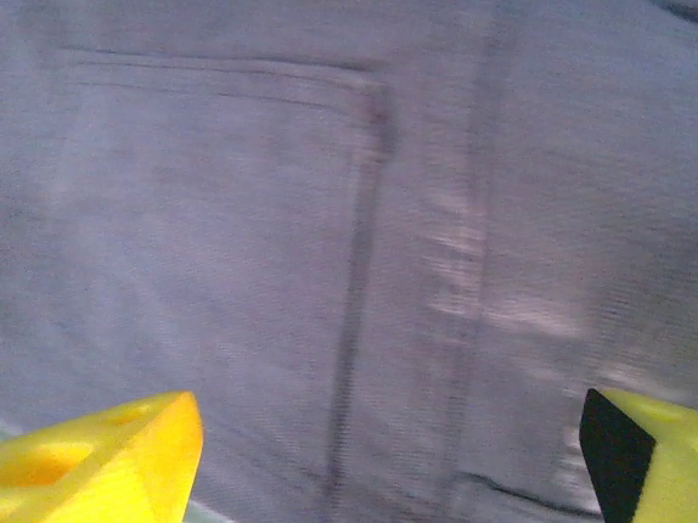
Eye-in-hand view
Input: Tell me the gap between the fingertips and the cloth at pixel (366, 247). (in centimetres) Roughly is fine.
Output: Approximately 7 centimetres.
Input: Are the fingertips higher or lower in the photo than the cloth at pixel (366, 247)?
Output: Lower.
